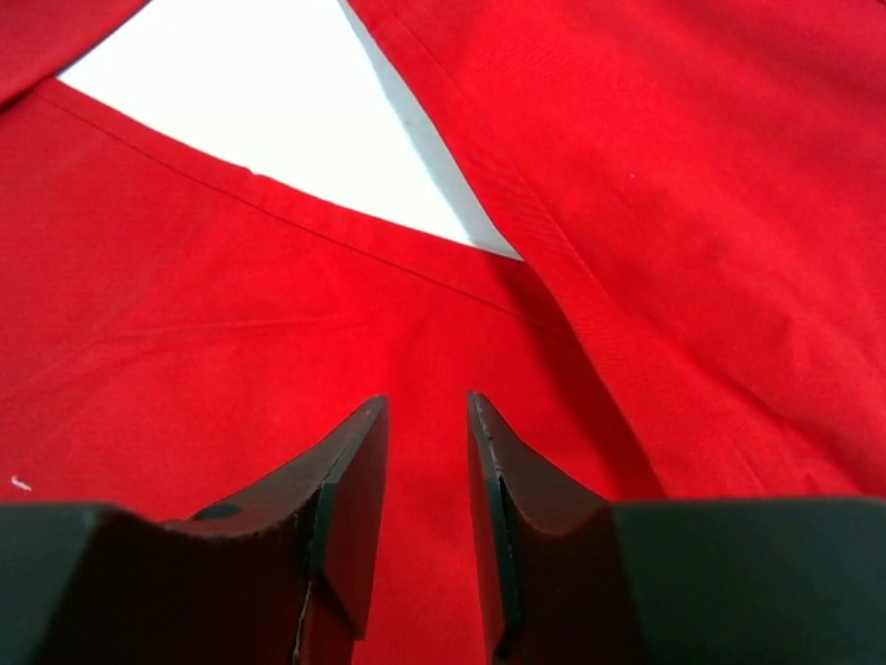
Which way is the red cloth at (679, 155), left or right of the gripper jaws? right
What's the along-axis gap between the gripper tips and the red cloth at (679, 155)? 148 millimeters
